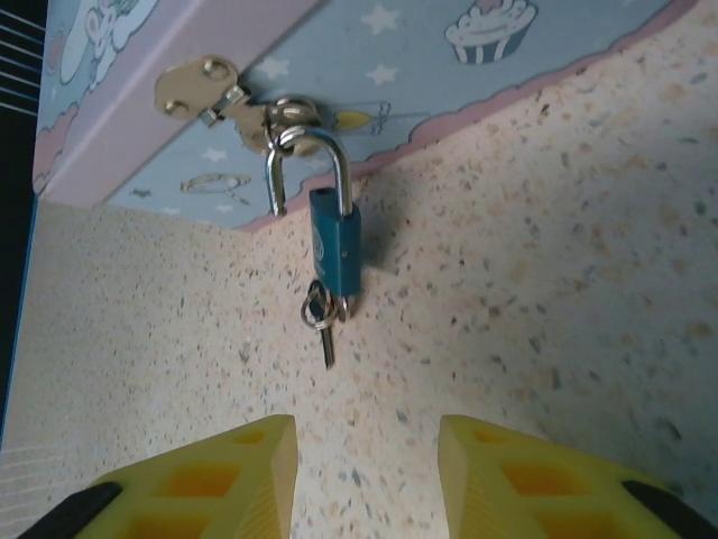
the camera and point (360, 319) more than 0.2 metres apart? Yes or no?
No
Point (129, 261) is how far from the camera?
0.281 metres
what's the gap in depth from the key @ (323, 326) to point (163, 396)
0.087 metres
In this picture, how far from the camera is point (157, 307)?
0.244 metres
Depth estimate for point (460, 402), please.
0.112 metres
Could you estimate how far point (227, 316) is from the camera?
0.193 metres
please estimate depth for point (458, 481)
0.077 metres
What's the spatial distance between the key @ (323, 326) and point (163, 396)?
0.135 metres
